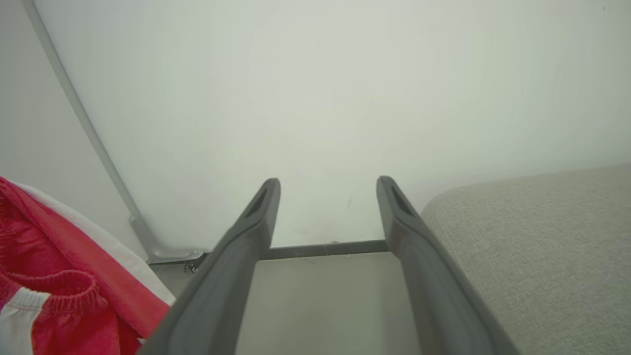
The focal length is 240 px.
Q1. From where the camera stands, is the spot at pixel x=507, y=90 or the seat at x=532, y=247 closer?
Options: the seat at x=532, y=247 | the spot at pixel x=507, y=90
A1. the seat at x=532, y=247

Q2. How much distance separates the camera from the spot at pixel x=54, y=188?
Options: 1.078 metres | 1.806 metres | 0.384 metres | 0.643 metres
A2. 0.643 metres

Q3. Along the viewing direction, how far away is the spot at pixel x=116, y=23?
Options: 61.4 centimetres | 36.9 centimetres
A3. 61.4 centimetres

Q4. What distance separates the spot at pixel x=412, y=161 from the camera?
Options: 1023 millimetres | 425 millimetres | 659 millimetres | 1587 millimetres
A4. 659 millimetres

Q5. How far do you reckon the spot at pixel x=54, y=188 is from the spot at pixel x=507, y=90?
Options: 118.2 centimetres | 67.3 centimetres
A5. 118.2 centimetres

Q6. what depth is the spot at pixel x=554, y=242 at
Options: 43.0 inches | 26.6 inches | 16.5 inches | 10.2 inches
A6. 10.2 inches

